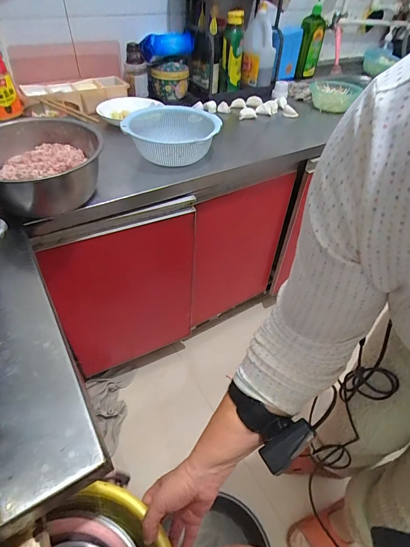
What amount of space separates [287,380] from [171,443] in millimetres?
867

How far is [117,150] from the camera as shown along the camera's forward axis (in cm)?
75.9

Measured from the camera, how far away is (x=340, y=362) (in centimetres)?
37.0

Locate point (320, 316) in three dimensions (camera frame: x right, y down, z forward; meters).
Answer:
(0.110, 0.041, 0.303)

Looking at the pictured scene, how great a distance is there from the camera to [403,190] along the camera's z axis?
20.7cm

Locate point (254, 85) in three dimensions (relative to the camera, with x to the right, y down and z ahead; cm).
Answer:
(18.3, -69.4, 117.1)

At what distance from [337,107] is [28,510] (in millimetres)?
1255

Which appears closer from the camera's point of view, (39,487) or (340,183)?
(340,183)

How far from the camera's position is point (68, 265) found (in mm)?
765

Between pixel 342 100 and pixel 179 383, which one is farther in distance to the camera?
pixel 179 383

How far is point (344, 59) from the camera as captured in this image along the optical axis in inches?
59.54

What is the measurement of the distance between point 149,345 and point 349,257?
3.177 feet

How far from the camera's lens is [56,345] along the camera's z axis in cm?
41.8

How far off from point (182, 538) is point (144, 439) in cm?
66.4

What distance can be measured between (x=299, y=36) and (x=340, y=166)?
1369 millimetres

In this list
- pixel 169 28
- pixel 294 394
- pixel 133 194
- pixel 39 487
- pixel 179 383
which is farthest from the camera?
pixel 179 383

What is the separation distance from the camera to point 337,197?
0.244 m

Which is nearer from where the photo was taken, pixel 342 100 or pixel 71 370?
pixel 71 370

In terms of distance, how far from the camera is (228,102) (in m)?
1.071

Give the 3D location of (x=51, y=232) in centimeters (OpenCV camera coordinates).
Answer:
(-31.5, -8.4, 65.1)

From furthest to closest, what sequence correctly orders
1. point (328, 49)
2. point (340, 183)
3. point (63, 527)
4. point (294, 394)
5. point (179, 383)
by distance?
1. point (328, 49)
2. point (179, 383)
3. point (63, 527)
4. point (294, 394)
5. point (340, 183)

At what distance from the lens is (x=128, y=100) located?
39.59 inches

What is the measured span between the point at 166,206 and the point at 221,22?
0.700 metres
